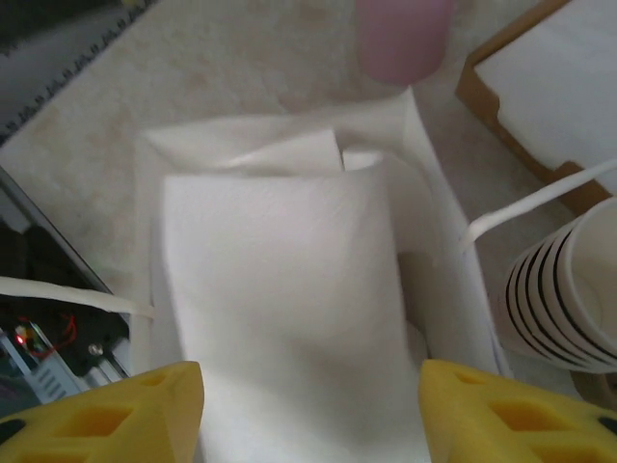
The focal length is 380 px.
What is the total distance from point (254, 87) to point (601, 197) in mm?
396

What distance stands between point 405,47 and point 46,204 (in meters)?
0.477

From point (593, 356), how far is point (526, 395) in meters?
0.166

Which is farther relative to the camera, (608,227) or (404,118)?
(608,227)

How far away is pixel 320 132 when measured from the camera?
153 mm

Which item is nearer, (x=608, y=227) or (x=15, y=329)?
(x=608, y=227)

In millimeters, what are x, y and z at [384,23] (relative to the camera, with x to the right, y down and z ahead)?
(76, -214, 379)

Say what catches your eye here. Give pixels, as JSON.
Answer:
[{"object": "bag", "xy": [424, 193]}, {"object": "folded white napkin", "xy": [280, 289]}]

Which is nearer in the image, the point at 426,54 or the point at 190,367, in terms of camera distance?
the point at 190,367

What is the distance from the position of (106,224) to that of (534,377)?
1.607ft

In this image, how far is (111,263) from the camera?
444 millimetres

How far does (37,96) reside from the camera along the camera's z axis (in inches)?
23.16

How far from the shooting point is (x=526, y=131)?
367mm

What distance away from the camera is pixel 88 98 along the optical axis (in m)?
0.530

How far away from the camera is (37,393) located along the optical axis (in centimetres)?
41.2

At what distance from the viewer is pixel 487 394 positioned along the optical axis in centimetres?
7.2

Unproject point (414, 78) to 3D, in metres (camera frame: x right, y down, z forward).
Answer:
(0.125, -0.185, 0.446)

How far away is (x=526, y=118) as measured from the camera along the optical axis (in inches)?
14.46
